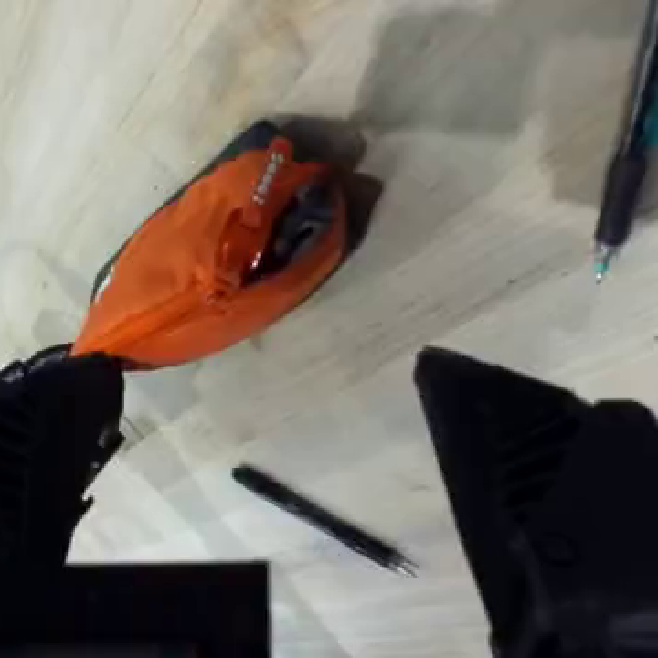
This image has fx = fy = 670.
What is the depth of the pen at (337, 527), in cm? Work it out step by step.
Real size ~ 14.4 cm
Edges: (234, 468), (414, 572)
Size in pixels = sqrt((414 - 234)**2 + (572 - 468)**2) = 208 px
Depth = focal length * real size / size in pixels = 670 * 14.4 / 208 = 46.4 cm
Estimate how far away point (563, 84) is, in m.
0.24
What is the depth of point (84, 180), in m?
0.43
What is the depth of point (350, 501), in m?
0.45
